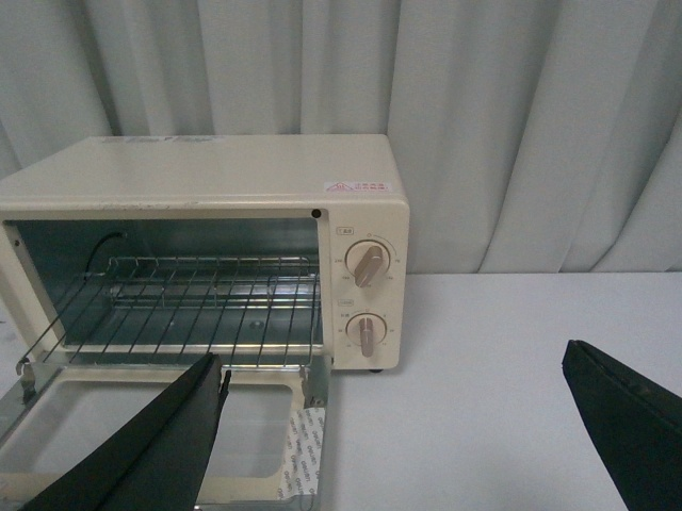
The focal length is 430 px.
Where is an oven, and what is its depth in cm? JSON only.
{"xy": [155, 252], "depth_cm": 53.8}
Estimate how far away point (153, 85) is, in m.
0.46
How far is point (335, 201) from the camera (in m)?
0.33
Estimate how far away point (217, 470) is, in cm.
35.8
